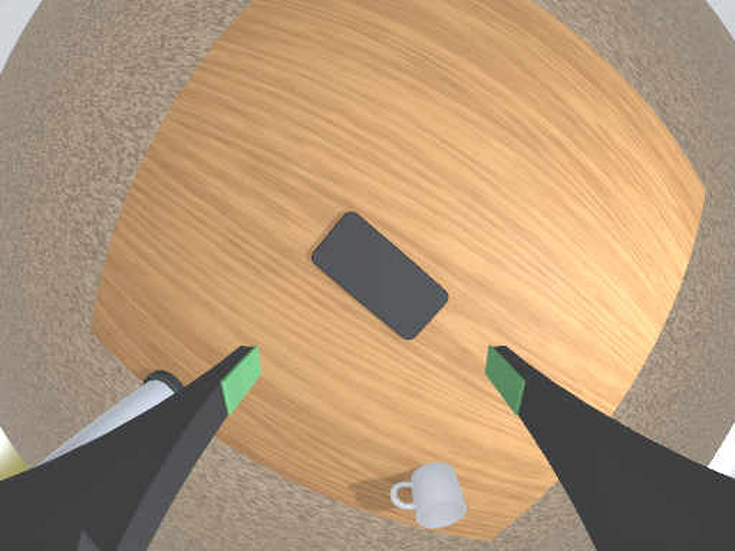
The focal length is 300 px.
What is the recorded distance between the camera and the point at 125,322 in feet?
1.224

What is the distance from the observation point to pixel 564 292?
1.167ft

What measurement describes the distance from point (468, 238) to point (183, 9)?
5.628ft

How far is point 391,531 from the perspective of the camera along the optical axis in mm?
1182

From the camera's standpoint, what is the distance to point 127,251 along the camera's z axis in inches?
14.11

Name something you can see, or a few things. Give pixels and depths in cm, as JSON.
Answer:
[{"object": "mug", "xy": [432, 490], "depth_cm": 33.6}, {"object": "phone", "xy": [379, 276], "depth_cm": 34.9}]

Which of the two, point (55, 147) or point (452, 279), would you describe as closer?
point (452, 279)

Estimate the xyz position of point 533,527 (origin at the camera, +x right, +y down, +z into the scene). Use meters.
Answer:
(1.038, 1.578, 1.196)

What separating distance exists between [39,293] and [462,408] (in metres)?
2.290

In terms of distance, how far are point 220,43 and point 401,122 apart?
1.009 ft

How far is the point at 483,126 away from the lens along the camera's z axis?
33.0 cm

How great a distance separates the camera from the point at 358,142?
33.7 centimetres

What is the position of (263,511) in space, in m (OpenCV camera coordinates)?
(-0.554, 1.257, 1.179)

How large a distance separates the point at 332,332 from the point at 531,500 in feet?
1.718

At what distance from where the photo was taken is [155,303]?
36.7cm

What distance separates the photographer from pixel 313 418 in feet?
1.261

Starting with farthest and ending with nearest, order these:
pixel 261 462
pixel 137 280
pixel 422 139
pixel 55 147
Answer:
pixel 55 147 → pixel 261 462 → pixel 137 280 → pixel 422 139

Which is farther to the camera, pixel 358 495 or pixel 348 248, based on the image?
pixel 358 495
